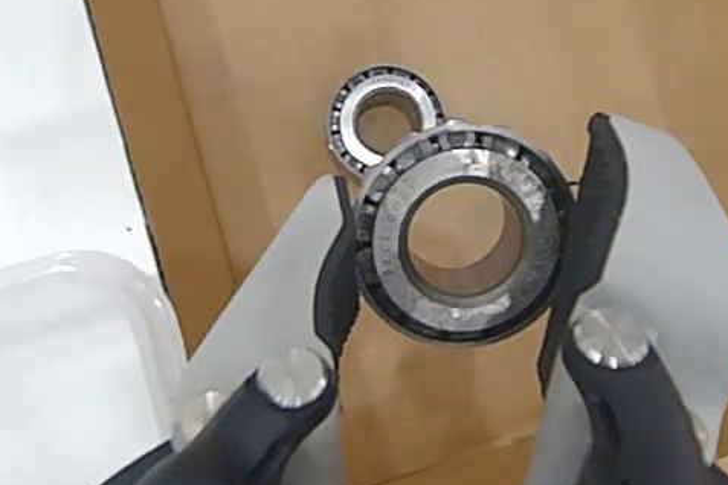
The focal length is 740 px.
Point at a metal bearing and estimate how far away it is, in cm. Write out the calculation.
Position in the image: (481, 302)
Opposite edges: (439, 342), (478, 128)
Apparent size = √((478 - 439)² + (342 - 128)²) = 218 px
Physical size ≈ 3.6 cm
Depth = focal length × physical size / apparent size = 740 × 3.6 / 218 = 12.2 cm
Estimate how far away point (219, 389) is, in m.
0.087
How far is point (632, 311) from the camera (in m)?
0.088
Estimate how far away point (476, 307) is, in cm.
12.0
